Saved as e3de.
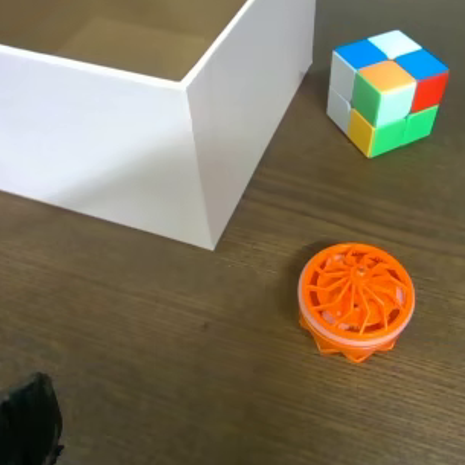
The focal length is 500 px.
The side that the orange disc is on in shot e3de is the right.
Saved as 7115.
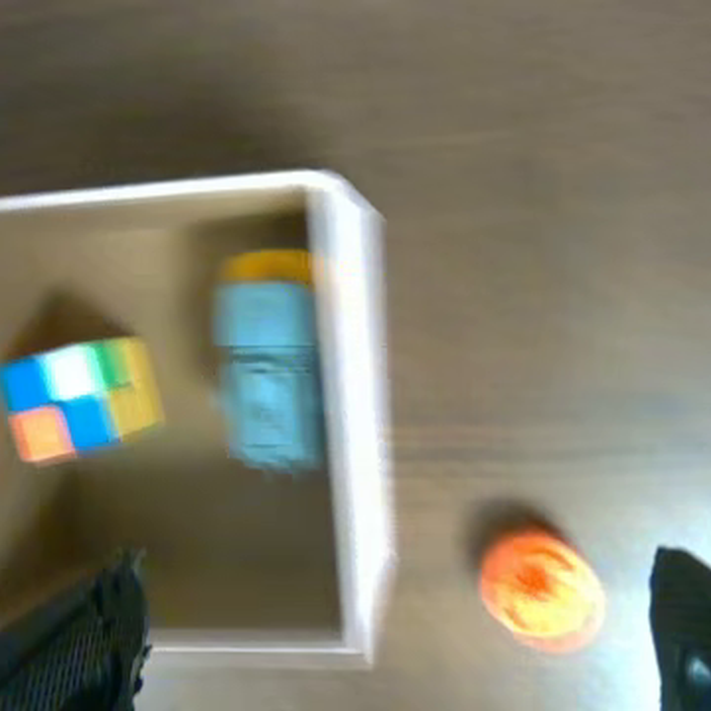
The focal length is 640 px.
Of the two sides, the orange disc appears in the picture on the right.
